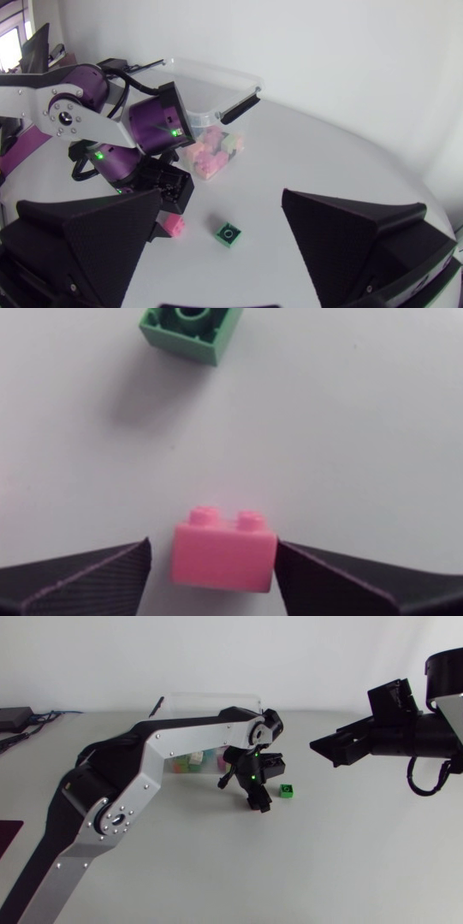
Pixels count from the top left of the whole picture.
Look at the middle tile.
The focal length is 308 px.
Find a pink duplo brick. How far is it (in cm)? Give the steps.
Pixel: (224, 556)
Opposite edges: (173, 544), (275, 554)
Span in the image = sqrt((275 - 173)^2 + (554 - 544)^2) = 102 px
Actual span: about 3.1 cm
Distance from the camera = focal length * actual span / span in the image = 308 * 3.1 / 102 = 9.4 cm
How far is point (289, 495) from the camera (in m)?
0.12
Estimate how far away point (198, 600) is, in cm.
12.2
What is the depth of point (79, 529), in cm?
12.7
